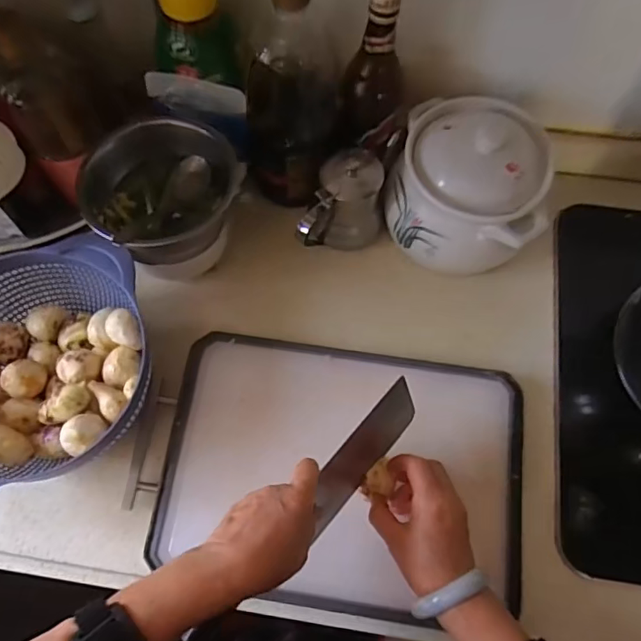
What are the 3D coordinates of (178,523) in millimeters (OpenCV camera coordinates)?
(-147, 211, 501)

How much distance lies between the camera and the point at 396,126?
0.62m

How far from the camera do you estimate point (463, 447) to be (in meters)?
0.53

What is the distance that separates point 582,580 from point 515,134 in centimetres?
46.5

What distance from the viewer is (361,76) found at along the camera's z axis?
55.9cm

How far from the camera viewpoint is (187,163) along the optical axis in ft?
1.93

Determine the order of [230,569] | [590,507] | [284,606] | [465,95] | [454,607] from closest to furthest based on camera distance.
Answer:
[230,569]
[454,607]
[284,606]
[590,507]
[465,95]

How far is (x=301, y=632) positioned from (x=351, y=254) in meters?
0.48

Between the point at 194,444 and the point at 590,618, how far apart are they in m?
0.45

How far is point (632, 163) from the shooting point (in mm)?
696

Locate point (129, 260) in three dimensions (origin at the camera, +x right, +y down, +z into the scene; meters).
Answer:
(-0.195, -0.059, 0.516)

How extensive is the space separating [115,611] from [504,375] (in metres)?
0.44

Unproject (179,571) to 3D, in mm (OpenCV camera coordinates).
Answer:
(-99, 176, 334)

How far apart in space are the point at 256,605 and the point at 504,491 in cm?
28.0

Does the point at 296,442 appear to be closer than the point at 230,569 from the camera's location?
No

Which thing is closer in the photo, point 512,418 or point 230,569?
point 230,569

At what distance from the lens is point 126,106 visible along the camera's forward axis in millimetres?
614

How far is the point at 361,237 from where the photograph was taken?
2.107ft

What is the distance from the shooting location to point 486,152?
54.9cm

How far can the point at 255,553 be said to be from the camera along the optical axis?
35.2 cm

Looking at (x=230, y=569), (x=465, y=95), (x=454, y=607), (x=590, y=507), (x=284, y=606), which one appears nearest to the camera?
(x=230, y=569)

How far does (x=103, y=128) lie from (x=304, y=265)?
0.900ft

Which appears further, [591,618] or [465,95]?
[465,95]
